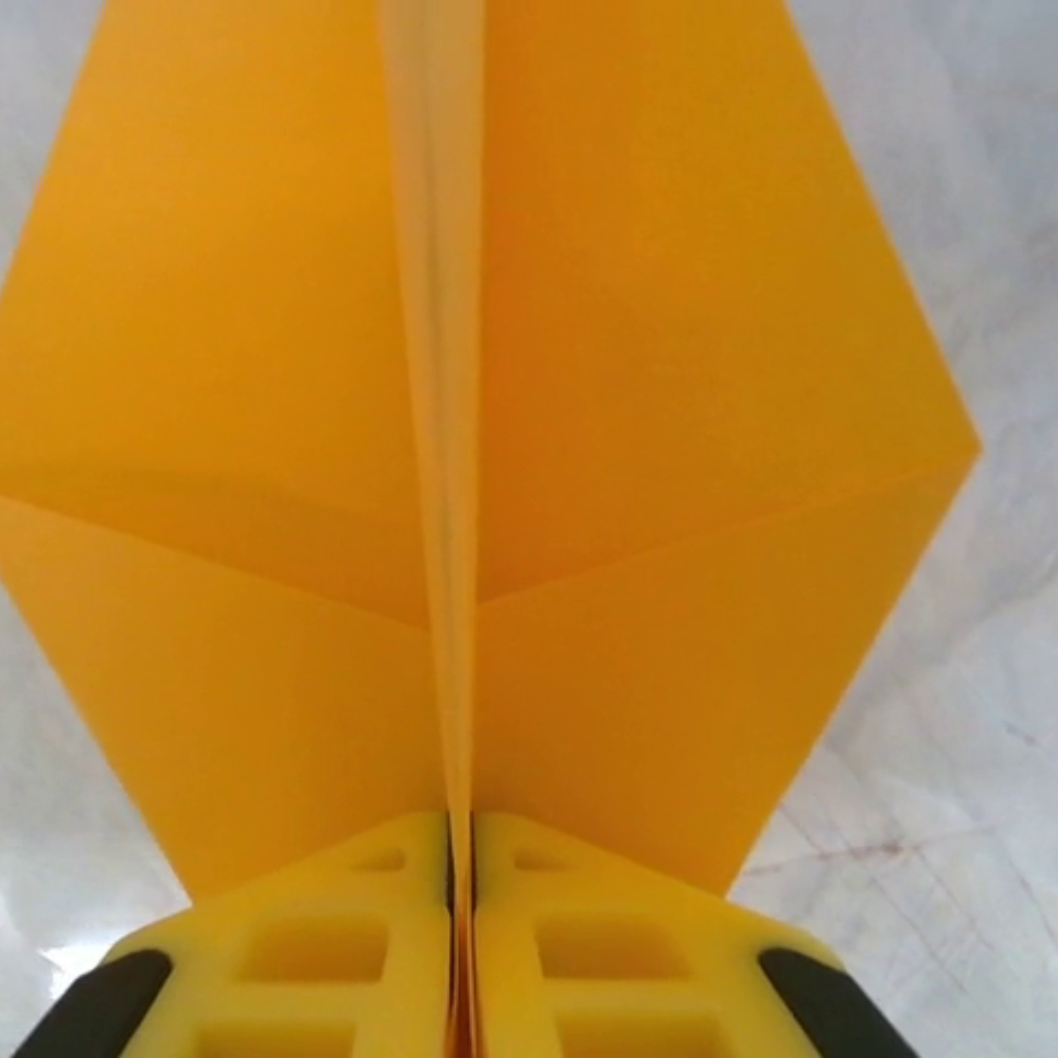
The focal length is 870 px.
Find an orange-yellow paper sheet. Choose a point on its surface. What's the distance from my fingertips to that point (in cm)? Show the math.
Where the fingertips would meet: at (461, 858), depth ≈ 9.3 cm
Orange-yellow paper sheet: at (466, 430), depth ≈ 9.1 cm
Ahead = object depth − fingertip depth = 9.1 − 9.3 = -0.2 cm
Right of the fingertips ≈ 0.0 cm
Down from the fingertips ≈ -4.6 cm
Total distance = √(ahead² + right² + down²) = √((-0.2)² + 0.0² + (-4.6)²) = 4.6 cm
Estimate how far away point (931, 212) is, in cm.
11.3
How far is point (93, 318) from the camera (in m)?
0.090
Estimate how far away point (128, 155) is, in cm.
8.9
